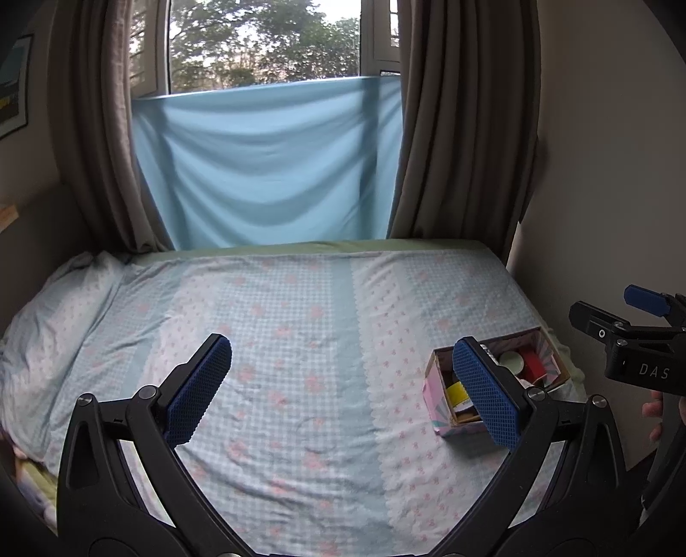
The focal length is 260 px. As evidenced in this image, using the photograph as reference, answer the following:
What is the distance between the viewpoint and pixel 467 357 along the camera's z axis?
0.10 m

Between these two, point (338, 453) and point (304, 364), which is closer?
point (338, 453)

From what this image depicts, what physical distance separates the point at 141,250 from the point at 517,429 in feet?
4.34

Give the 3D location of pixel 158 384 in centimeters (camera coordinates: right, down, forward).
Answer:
(-47.2, 31.3, 49.8)

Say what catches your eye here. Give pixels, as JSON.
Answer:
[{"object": "pillow", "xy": [56, 309]}]

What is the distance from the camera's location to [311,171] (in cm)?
107.6

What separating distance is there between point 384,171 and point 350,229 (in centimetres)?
32.2

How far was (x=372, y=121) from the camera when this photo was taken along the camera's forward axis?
3.193 ft

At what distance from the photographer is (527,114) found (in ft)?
2.34

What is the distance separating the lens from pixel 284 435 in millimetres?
448

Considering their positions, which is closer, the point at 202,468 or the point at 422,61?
the point at 202,468

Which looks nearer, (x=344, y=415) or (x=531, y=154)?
(x=344, y=415)

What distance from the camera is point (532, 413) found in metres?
0.06

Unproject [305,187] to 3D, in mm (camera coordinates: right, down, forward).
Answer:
(-166, -326, 1115)

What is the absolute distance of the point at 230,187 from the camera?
107.7 cm

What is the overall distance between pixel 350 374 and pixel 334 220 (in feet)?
2.58

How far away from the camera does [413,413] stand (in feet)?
1.61

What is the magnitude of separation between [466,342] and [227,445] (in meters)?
0.55
